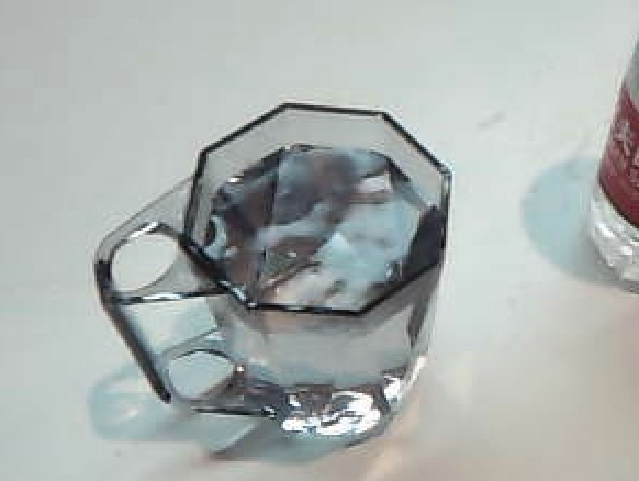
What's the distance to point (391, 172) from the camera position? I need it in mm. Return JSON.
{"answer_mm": 328}
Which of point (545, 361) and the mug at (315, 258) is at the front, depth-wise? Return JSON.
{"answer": "mug at (315, 258)"}
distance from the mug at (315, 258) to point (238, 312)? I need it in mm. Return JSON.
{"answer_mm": 31}
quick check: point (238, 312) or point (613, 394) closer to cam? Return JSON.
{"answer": "point (238, 312)"}
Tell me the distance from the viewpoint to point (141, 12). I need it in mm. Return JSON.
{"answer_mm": 505}
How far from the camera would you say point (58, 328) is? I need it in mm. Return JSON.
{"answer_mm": 402}
